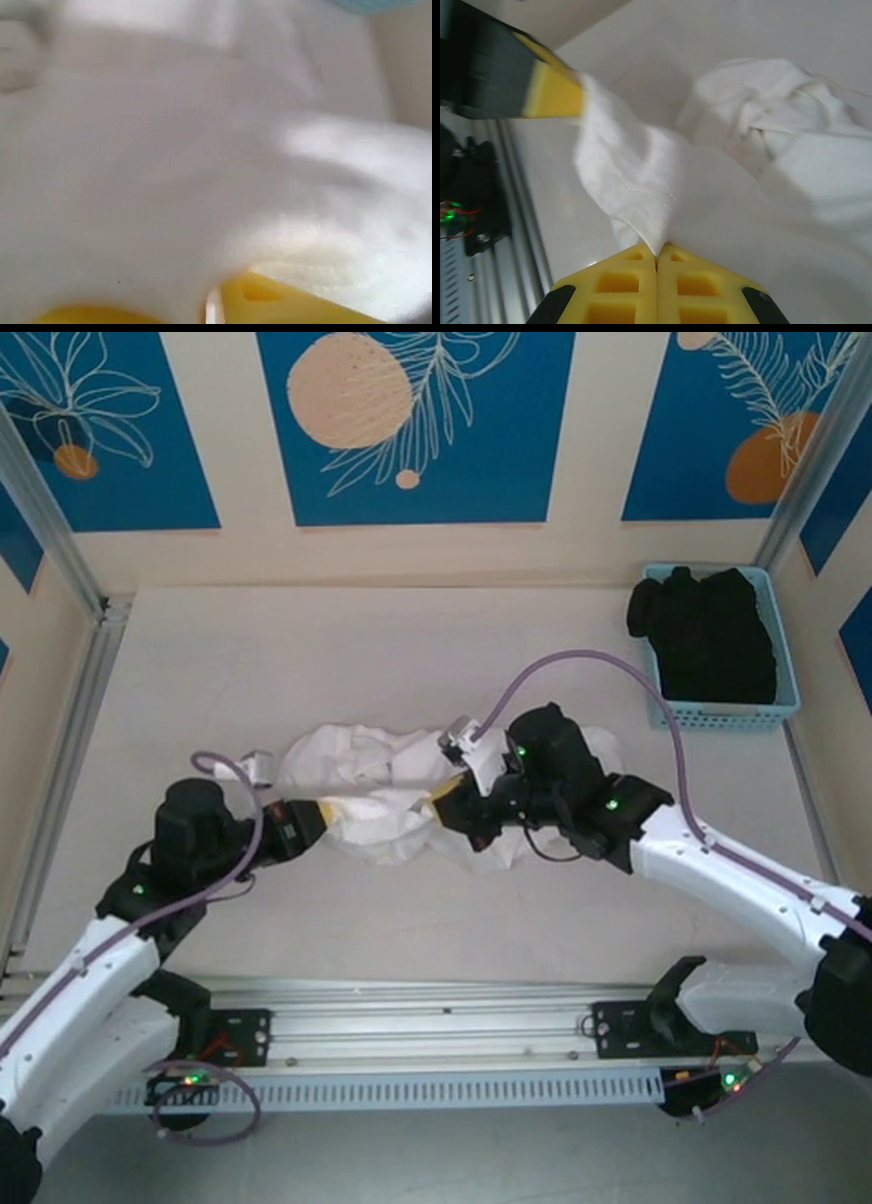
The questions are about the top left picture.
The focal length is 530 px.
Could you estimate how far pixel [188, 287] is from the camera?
Approximately 8.1 centimeters.
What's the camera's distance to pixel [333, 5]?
Roughly 65.9 centimeters.
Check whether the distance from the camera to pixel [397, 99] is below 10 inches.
No.
